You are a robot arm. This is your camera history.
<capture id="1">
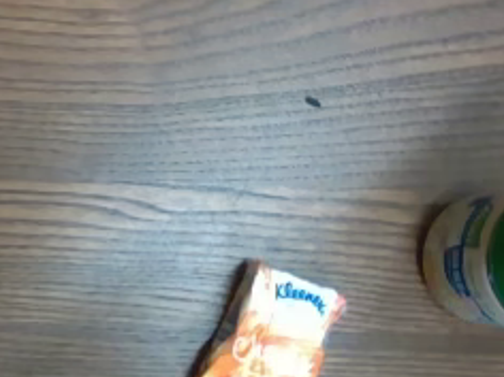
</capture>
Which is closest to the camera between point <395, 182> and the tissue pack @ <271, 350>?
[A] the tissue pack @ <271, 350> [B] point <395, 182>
A
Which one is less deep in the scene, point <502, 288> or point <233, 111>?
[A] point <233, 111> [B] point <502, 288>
B
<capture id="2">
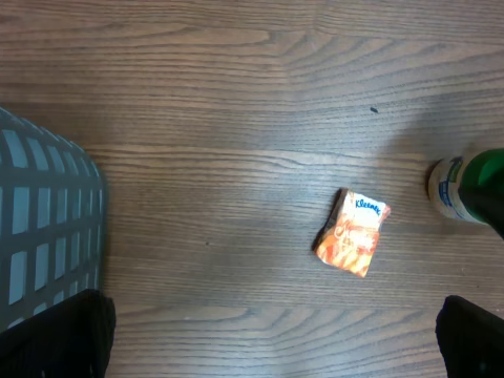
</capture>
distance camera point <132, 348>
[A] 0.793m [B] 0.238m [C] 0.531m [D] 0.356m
D
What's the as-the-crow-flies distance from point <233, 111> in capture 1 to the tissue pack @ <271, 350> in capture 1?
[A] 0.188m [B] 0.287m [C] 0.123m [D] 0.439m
C
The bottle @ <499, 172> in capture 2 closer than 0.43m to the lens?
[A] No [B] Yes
B
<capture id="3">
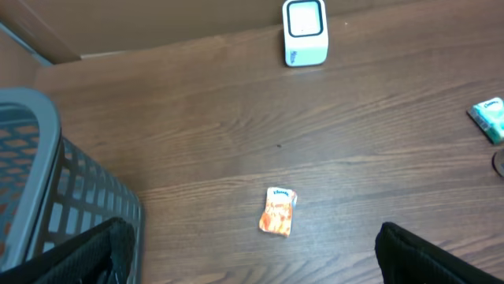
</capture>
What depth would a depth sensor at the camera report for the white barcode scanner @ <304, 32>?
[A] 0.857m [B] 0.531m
B
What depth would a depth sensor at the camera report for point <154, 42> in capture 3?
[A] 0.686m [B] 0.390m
A
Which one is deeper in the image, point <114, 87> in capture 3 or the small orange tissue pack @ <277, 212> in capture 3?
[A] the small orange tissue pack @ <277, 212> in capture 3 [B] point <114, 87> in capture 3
B
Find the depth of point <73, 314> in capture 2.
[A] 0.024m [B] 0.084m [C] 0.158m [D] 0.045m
B
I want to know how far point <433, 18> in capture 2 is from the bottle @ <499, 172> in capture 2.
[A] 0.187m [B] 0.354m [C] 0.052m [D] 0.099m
A
